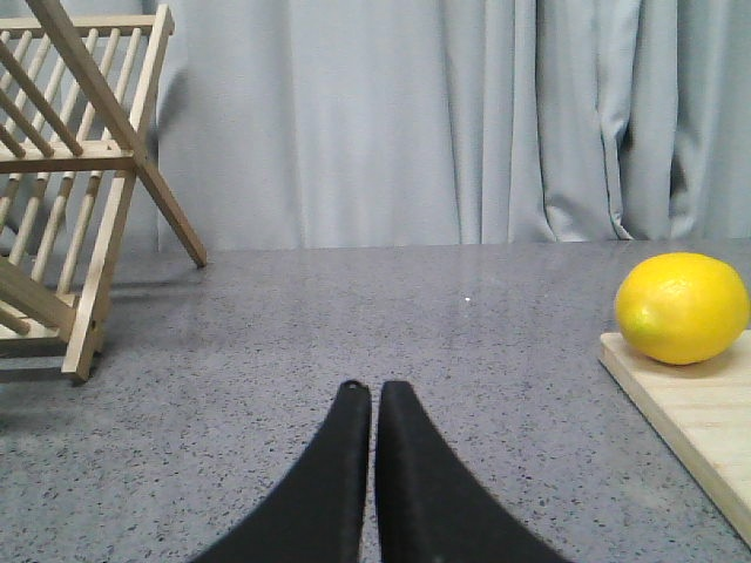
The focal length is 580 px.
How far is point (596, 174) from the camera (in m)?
0.677
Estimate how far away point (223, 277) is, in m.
0.613
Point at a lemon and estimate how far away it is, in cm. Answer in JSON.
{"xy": [682, 304], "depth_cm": 31.8}
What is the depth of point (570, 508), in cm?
25.9
